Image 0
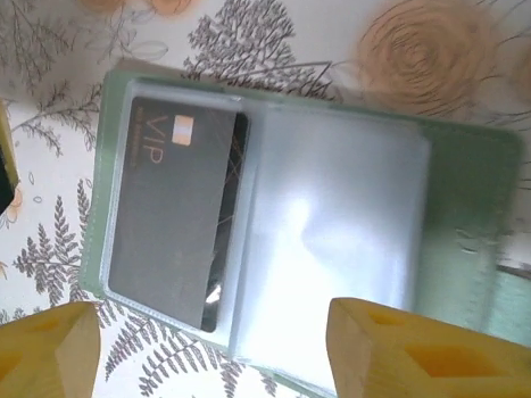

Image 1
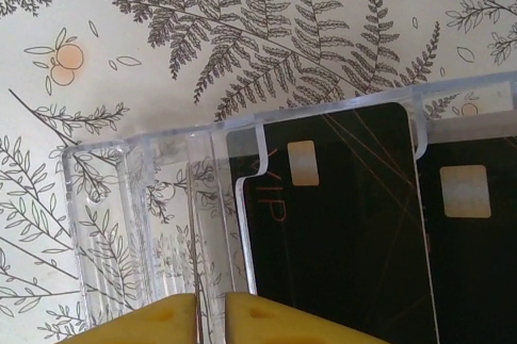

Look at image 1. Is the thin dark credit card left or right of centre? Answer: right
